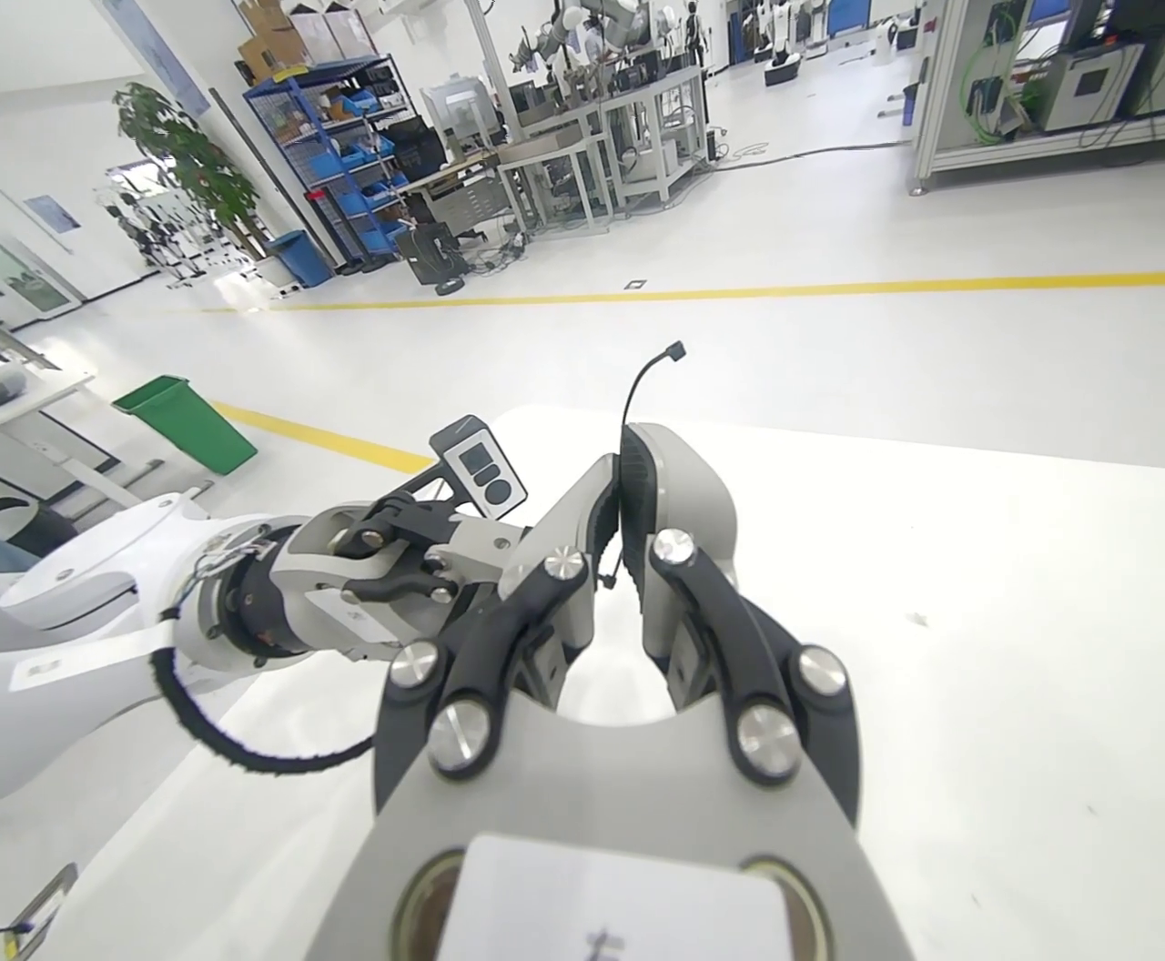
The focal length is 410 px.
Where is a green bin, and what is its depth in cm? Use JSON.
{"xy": [187, 422], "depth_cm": 200.5}
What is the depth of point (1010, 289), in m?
1.60
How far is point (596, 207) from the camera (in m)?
3.76
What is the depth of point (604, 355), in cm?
205.7
